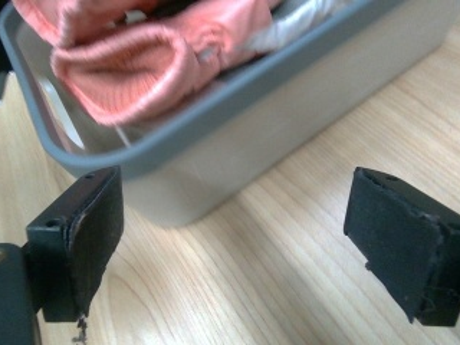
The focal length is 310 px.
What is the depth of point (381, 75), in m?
0.189
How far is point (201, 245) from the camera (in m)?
0.184
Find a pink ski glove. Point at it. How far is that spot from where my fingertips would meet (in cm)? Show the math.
Where the fingertips would meet: pixel (228, 190), depth ≈ 11.2 cm
Pink ski glove: pixel (128, 75), depth ≈ 16.2 cm
Ahead = object depth - fingertip depth = 16.2 - 11.2 = 5.0 cm
Right of the fingertips ≈ -4.8 cm
Down from the fingertips ≈ -5.7 cm
Total distance = √(ahead² + right² + down²) = √(5.0² + (-4.8)² + (-5.7)²) = 9.0 cm
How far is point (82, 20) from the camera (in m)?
0.148
